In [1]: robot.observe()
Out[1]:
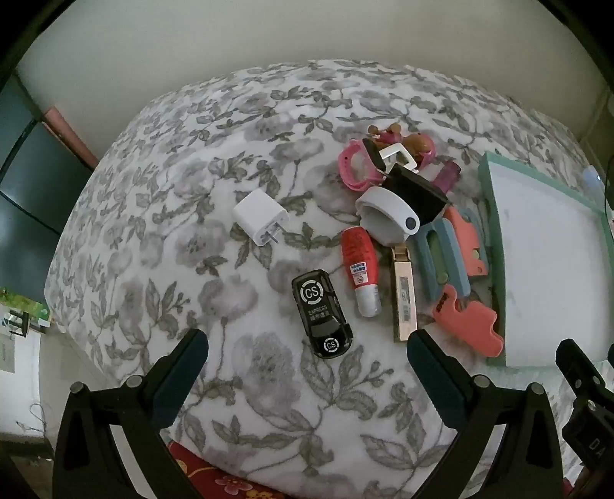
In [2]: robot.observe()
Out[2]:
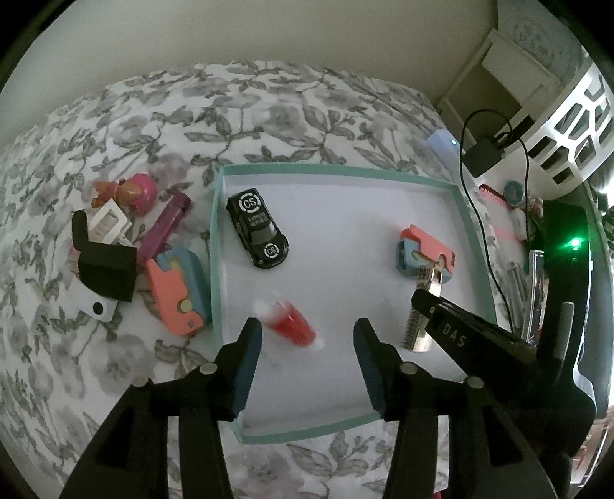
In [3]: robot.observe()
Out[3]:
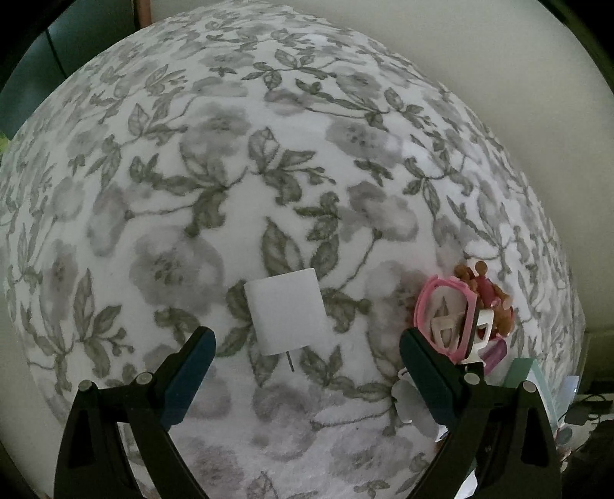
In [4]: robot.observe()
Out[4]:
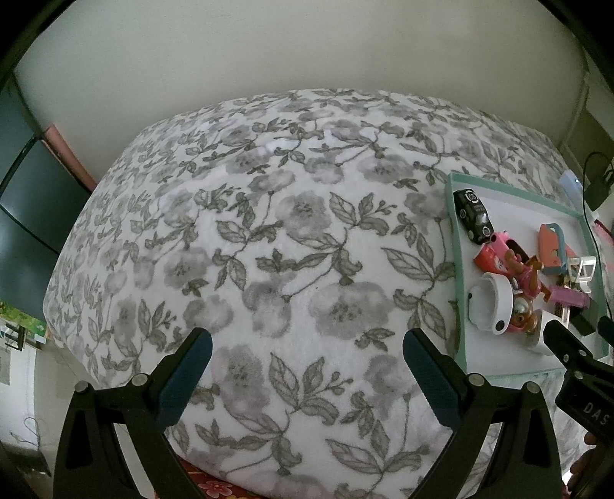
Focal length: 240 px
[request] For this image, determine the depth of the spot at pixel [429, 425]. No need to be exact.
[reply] 15 centimeters
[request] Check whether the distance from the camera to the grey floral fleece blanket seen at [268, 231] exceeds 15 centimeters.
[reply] yes
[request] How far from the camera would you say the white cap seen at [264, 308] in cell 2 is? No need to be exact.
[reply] 19 centimeters
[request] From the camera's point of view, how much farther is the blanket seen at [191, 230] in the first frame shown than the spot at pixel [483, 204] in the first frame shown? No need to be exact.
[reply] 5 centimeters
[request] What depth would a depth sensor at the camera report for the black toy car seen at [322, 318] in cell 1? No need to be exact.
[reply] 17 centimeters
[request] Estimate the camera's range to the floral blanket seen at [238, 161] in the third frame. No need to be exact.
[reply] 16 centimeters
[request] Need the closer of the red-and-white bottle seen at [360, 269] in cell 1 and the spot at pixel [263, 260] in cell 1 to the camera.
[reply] the red-and-white bottle seen at [360, 269] in cell 1
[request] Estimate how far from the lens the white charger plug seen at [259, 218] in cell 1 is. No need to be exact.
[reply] 21 centimeters
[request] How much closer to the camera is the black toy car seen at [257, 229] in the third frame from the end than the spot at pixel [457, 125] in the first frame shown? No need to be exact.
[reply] 6 centimeters
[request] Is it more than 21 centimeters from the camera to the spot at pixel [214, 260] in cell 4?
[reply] yes
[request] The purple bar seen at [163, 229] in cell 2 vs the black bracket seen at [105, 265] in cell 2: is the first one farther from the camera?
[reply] yes
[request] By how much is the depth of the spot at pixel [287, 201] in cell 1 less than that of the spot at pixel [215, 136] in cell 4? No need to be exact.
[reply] 16 centimeters
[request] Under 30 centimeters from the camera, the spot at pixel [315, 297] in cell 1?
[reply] yes
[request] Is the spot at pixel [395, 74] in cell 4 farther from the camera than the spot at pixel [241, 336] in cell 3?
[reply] yes
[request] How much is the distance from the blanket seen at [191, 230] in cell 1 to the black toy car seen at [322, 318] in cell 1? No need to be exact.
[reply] 19 centimeters
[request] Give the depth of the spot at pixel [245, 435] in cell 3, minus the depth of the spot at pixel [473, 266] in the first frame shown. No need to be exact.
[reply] -4 centimeters
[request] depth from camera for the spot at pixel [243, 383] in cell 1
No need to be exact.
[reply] 18 centimeters
